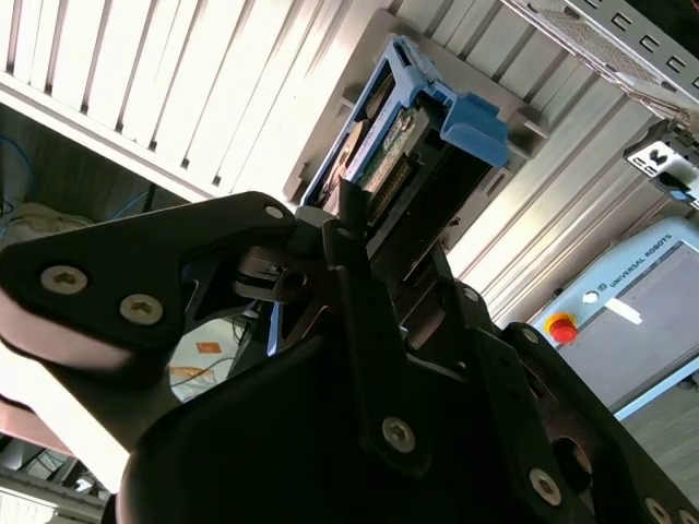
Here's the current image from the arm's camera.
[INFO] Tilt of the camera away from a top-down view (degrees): 33
